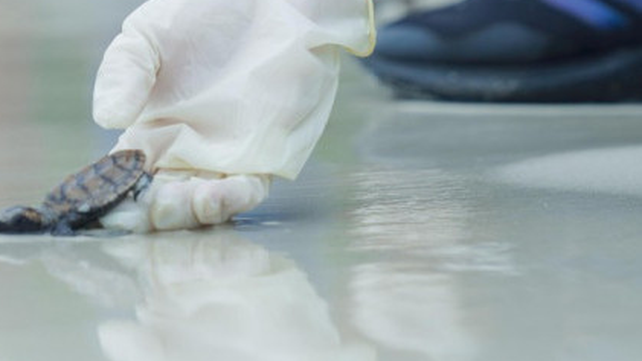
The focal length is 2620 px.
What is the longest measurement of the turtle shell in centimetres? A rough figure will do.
4
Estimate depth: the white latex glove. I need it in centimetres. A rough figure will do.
109
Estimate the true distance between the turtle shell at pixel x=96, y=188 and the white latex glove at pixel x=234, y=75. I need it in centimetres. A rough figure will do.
8
